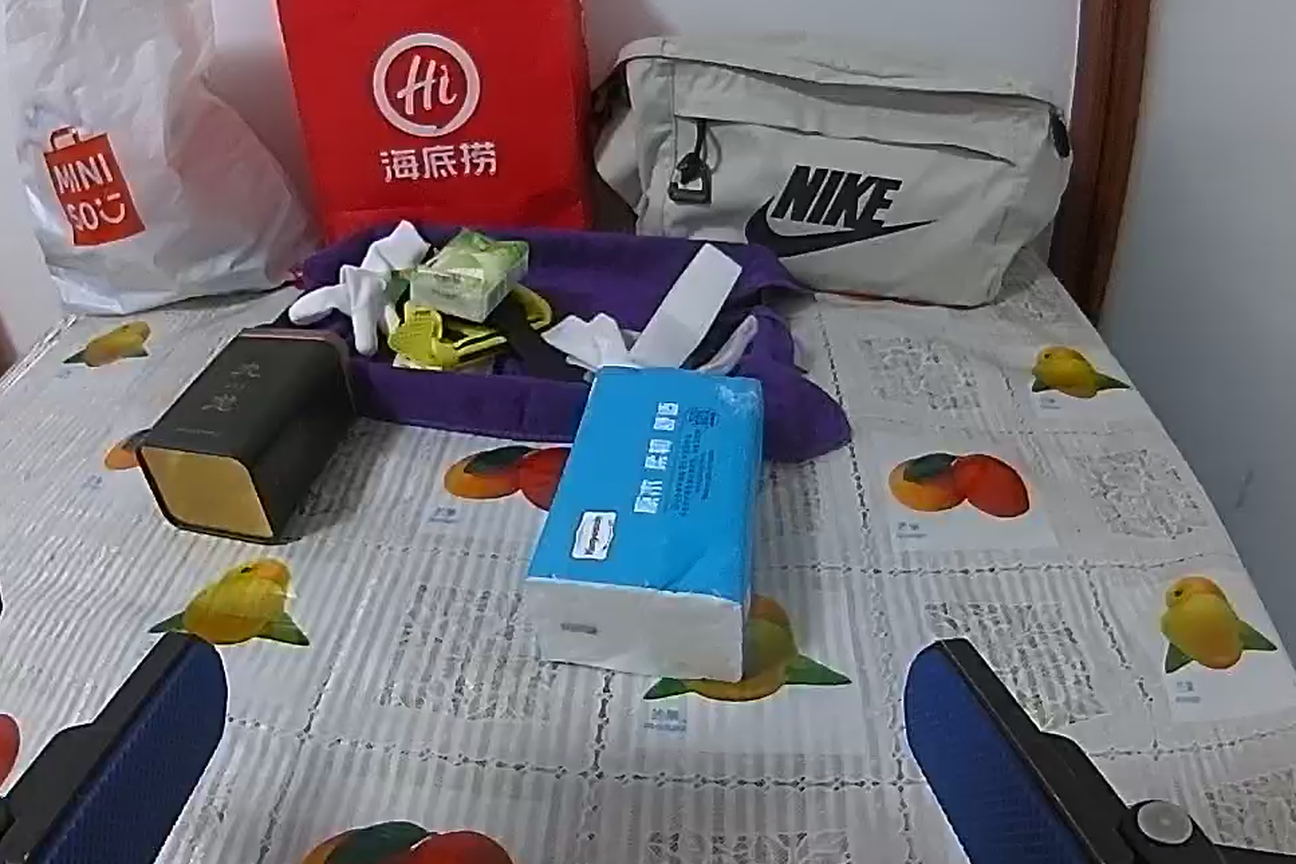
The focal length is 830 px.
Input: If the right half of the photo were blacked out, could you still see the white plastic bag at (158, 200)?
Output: Yes
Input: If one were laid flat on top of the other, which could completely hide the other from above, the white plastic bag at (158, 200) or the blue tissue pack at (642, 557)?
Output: The white plastic bag
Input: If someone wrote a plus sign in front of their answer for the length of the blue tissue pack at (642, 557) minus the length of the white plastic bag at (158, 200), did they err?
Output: Yes
